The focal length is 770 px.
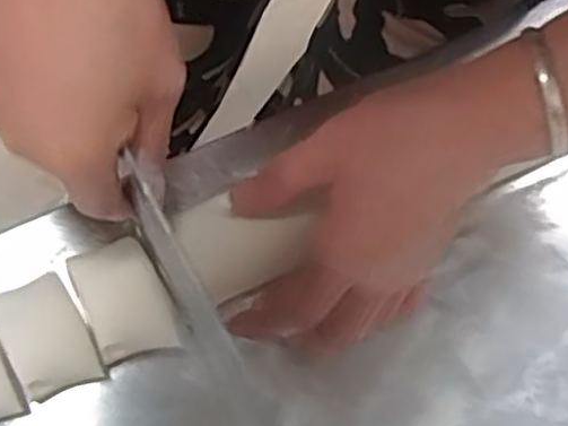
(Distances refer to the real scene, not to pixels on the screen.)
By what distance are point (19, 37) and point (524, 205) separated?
28.0cm

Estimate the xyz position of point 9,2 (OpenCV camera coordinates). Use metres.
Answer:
(-0.099, -0.076, 0.272)

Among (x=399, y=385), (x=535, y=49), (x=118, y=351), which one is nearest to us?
(x=535, y=49)

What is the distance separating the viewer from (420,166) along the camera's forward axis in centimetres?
33.5

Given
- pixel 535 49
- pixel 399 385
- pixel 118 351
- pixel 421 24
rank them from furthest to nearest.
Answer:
pixel 421 24
pixel 399 385
pixel 118 351
pixel 535 49

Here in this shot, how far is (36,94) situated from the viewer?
27.8 cm

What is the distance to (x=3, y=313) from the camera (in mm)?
359

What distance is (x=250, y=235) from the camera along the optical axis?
38.5cm

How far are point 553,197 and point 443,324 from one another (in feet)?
0.299

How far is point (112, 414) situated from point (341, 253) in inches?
5.66

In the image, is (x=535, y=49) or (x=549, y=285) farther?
(x=549, y=285)

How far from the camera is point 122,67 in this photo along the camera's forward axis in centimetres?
28.5

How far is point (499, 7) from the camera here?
535 millimetres

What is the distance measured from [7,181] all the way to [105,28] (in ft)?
2.941

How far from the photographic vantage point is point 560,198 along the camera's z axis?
440 millimetres

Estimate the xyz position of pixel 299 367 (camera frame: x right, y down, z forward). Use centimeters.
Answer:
(0.7, 7.8, 39.2)

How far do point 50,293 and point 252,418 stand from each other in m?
0.120

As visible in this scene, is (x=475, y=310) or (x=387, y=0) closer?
(x=475, y=310)

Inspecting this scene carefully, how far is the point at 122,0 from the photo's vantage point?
282mm

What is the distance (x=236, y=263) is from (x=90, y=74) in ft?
0.464

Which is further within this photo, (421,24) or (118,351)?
(421,24)

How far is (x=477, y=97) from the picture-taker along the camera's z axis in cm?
32.9

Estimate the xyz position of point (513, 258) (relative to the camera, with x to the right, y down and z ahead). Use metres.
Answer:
(0.118, 0.024, 0.430)
